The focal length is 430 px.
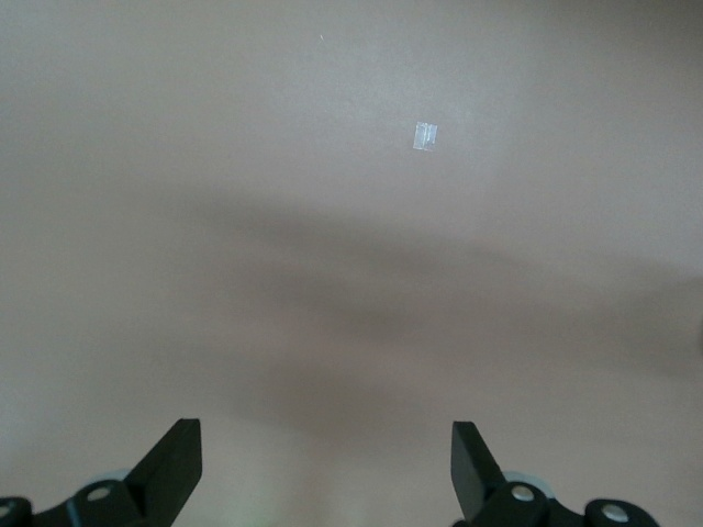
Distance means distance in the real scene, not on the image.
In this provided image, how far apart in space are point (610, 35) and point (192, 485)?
0.58m

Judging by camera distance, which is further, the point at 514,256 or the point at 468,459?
the point at 514,256

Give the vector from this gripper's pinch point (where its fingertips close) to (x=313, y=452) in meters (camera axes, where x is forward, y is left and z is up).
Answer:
(0.464, 0.051, -0.212)

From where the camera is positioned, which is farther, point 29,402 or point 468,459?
point 29,402

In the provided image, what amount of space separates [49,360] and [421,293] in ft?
1.74

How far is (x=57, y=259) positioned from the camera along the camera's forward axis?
1.832 ft

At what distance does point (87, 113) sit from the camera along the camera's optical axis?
50.8 centimetres

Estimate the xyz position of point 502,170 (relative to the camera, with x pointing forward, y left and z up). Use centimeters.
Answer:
(51.2, -17.8, 11.8)

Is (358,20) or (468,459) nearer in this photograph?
(468,459)

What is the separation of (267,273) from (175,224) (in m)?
0.13

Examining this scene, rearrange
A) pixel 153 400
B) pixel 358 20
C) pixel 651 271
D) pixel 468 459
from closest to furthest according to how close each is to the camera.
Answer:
pixel 468 459, pixel 358 20, pixel 651 271, pixel 153 400

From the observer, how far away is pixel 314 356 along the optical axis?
0.58 metres

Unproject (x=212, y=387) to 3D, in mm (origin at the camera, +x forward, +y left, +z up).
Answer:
(603, 202, -169)

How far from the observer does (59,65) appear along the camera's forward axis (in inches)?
19.46

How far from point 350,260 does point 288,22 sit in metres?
0.28

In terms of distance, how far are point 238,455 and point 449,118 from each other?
1.820 feet

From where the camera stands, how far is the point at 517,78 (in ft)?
1.59

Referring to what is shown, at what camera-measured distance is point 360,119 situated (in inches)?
19.71

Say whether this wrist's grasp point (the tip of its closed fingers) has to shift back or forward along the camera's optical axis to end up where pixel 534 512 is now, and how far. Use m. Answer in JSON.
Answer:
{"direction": "back", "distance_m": 0.067}

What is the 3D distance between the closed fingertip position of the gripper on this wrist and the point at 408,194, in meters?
0.40

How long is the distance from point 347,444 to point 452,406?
0.531ft

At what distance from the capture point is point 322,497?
651 mm

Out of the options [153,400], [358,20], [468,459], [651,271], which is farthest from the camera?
[153,400]

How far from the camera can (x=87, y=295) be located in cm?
57.1

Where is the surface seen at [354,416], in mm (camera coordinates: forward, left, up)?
(609, 1, -213)

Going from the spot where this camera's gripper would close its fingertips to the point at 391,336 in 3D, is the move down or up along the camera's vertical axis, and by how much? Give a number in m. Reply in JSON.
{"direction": "down", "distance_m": 0.030}

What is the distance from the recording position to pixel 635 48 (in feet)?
1.55
